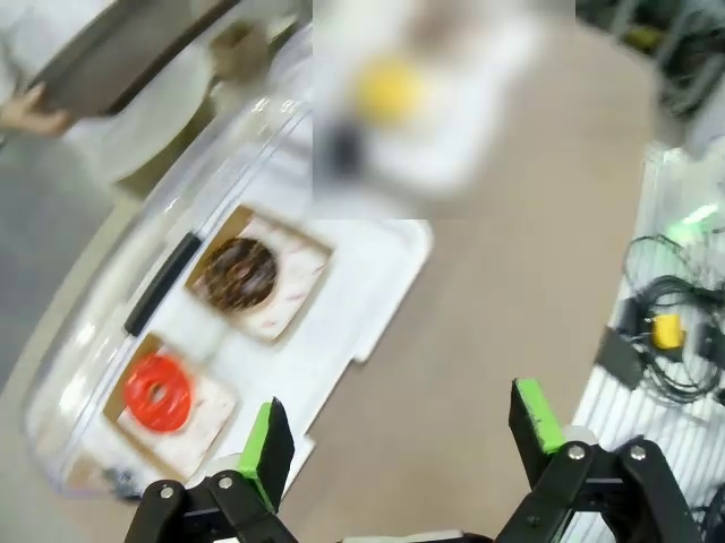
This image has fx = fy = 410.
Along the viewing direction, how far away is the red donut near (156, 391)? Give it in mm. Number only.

415

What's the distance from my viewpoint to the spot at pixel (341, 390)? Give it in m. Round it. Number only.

0.44

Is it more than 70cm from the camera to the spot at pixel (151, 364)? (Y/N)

N

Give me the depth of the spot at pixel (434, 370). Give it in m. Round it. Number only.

0.45

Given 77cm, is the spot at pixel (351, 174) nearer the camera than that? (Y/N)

Y

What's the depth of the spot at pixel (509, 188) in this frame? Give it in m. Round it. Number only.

0.52

